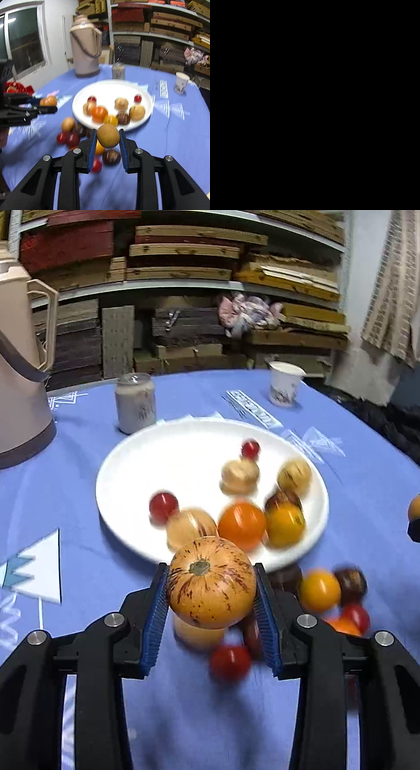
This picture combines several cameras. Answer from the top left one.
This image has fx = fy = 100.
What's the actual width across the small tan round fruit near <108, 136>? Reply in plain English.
To fit around the small tan round fruit near <108, 136>, the fingers should spread 2.5 centimetres.
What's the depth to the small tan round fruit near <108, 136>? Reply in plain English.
From where the picture was taken, the small tan round fruit near <108, 136> is about 10.5 centimetres away.
